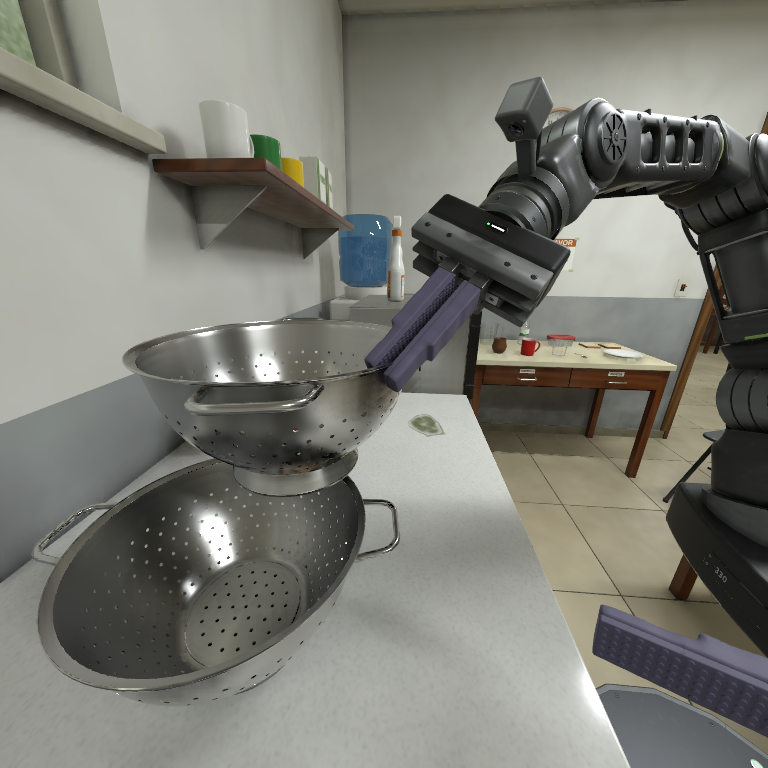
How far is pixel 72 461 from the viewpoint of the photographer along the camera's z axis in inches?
17.17

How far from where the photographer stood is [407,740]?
0.244 m

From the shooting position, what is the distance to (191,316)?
0.664m

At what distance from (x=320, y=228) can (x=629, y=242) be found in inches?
81.78

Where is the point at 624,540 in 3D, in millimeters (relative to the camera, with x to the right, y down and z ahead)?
(1187, 772, 1580)

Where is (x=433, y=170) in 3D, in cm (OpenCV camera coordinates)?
(32.0, -137.8, 206.8)

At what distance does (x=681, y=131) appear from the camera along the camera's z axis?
1.060ft

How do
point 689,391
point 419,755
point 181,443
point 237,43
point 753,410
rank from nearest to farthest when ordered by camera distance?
1. point 419,755
2. point 753,410
3. point 181,443
4. point 237,43
5. point 689,391

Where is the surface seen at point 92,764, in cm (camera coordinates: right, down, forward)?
(-21.0, 27.4, 23.0)

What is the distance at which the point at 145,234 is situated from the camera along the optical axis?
0.542 m

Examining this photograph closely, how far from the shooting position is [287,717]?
256 millimetres

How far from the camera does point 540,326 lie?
2.344 m

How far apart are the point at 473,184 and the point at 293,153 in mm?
1348

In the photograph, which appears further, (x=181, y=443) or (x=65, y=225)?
(x=181, y=443)

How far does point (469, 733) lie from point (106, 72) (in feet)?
2.964

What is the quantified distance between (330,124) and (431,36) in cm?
85.7

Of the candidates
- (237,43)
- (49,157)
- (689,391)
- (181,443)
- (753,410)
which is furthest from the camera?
(689,391)

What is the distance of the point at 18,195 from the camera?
0.365 m

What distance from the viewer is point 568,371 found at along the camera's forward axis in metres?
1.851

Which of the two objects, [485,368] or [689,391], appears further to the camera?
[689,391]

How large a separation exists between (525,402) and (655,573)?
4.371 ft

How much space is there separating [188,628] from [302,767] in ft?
0.491

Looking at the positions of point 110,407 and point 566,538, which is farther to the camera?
point 566,538
